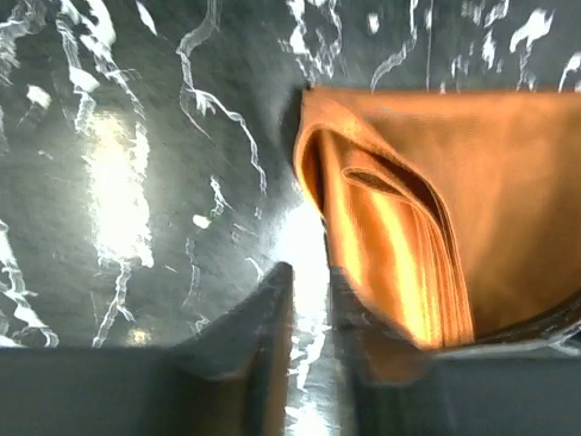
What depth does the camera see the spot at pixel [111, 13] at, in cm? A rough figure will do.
20 cm

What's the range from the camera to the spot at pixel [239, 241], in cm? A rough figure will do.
24 cm

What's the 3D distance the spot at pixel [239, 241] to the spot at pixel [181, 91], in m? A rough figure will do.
0.08 m

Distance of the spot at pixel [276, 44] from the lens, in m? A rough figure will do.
0.21 m

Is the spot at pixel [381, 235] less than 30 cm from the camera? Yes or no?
Yes

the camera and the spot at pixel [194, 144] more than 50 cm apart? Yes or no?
No

